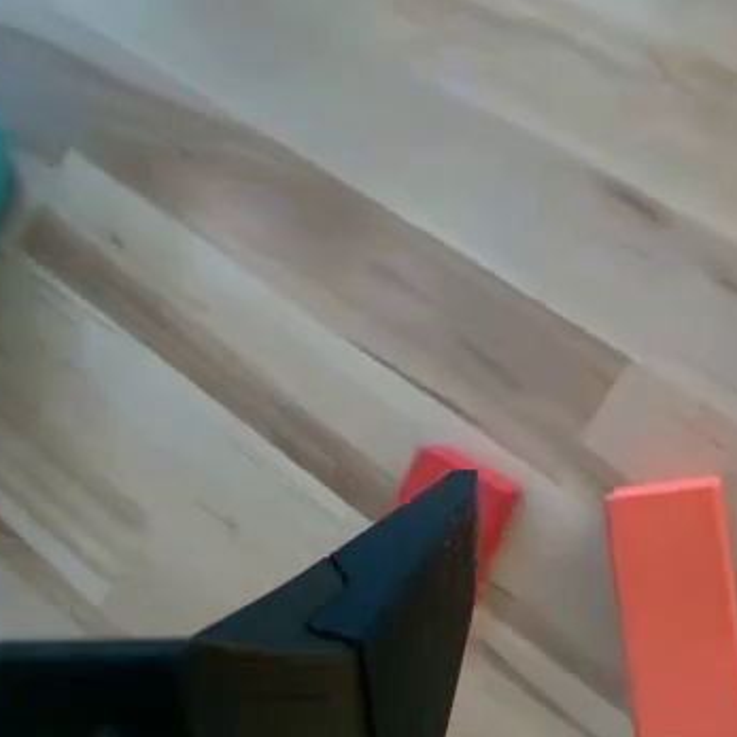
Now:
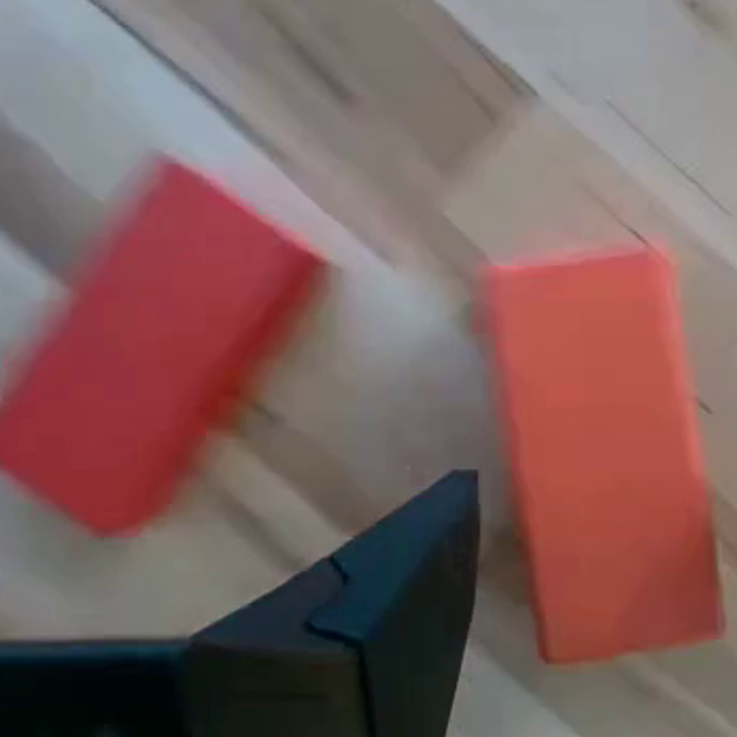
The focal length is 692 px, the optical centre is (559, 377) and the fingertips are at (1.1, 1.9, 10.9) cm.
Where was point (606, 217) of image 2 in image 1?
[692, 433]
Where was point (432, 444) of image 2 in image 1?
[597, 611]
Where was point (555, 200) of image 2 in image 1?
[657, 427]
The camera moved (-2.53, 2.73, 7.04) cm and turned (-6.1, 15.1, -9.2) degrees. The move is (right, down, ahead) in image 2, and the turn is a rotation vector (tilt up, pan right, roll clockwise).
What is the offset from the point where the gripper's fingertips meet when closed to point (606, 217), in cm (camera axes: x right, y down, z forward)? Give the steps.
Match in image 1: (692, 433)
Lens distortion: small
Corrected for the turn = (692, 433) rotated by (6.1, -15.1, 9.2) degrees = (504, 364)
Disparity in y = 364 - 217 = 147 px
Pixels from centre = 364 - 377 = -13 px
Depth = (focal length · move down - pixels from centre · move ahead) / disparity = (692 · 2.73 - (-13) · 7.04) / 147 = (1889.16 - (-91.52)) / 147 = 1980.68 / 147 = 13.5 cm
Right of the camera = (x - centre x) · depth / focal length = (606 - 559) · 13.5 / 692 = 0.9 cm
Down from the camera = (y - centre y) · depth / focal length = (217 - 377) · 13.5 / 692 = -3.1 cm
From the fingertips = (right, down, depth) - fingertips = (0.9, -3.1, 13.5) - (1.1, 1.9, 10.9) = (-0.2, -5.0, 2.6) cm
Between the fingers? no
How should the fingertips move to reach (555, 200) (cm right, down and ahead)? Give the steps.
Match in image 1: (657, 427)
Lens distortion: small
Corrected for the turn = (657, 427) rotated by (6.1, -15.1, 9.2) degrees = (471, 353)
Disparity in y = 353 - 200 = 153 px
Pixels from centre = 353 - 377 = -24 px
Depth = (focal length · move down - pixels from centre · move ahead) / disparity = (692 · 2.73 - (-24) · 7.04) / 153 = (1889.16 - (-168.96)) / 153 = 2058.12 / 153 = 13.5 cm
Right of the camera = (x - centre x) · depth / focal length = (555 - 559) · 13.5 / 692 = -0.1 cm
Down from the camera = (y - centre y) · depth / focal length = (200 - 377) · 13.5 / 692 = -3.5 cm
From the fingertips = (right, down, depth) - fingertips = (-0.1, -3.5, 13.5) - (1.1, 1.9, 10.9) = (-1.2, -5.4, 2.6) cm
Between the fingers? no
